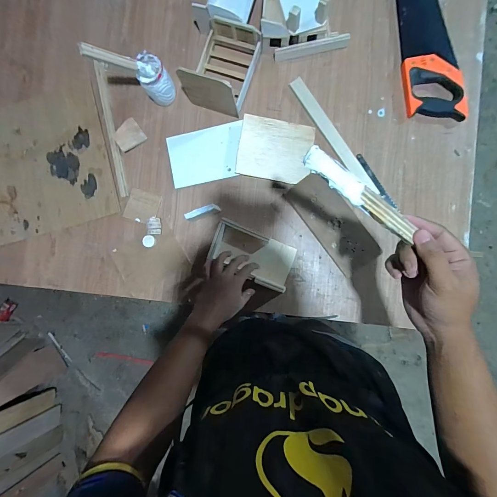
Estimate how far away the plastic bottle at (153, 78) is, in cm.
62.4
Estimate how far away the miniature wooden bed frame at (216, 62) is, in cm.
60.7
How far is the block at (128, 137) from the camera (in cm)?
66.7
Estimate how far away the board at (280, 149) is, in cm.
63.4
